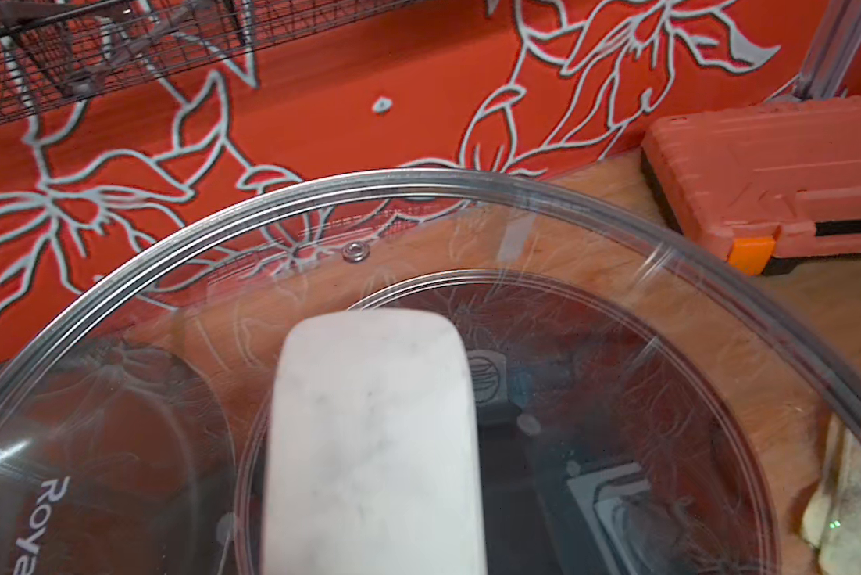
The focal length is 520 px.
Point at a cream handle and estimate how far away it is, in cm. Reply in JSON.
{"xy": [373, 451], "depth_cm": 9.5}
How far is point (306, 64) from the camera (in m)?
0.477
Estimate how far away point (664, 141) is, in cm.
55.4
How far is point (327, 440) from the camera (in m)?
0.097
